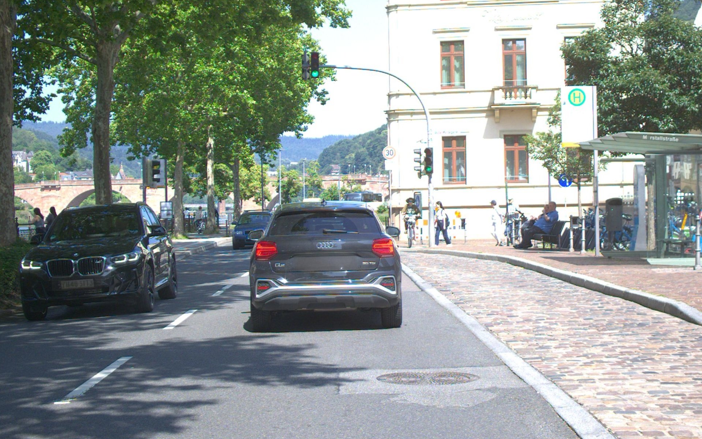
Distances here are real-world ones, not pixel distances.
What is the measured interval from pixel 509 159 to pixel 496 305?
38.0 metres

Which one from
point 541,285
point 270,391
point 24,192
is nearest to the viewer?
point 270,391

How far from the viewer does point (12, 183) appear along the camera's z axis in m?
25.4

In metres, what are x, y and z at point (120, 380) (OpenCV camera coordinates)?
(-2.02, 1.40, 10.98)

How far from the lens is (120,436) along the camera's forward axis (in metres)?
8.20

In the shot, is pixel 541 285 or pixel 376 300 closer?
pixel 376 300

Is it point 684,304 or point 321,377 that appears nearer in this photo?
point 321,377

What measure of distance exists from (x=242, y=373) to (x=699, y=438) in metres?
4.64

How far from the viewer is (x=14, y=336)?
1608 cm

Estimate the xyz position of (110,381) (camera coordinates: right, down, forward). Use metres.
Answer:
(-2.09, 1.40, 10.95)

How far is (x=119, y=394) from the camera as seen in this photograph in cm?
1019

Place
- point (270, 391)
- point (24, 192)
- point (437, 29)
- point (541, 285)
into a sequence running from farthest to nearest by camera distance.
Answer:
point (437, 29)
point (24, 192)
point (541, 285)
point (270, 391)

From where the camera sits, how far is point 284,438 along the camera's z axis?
8.10 meters

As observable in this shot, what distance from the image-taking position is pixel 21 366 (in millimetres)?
12549

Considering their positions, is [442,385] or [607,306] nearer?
[442,385]

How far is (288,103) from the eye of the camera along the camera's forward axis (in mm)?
58875

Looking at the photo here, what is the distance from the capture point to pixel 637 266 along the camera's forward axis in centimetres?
2308

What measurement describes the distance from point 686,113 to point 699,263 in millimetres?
7915

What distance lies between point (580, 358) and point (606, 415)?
9.99 ft

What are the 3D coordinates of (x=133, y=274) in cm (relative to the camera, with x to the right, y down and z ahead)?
(-320, 79, 1845)

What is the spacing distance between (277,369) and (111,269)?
306 inches

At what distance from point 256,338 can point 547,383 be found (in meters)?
4.86

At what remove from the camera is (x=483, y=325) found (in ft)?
47.0
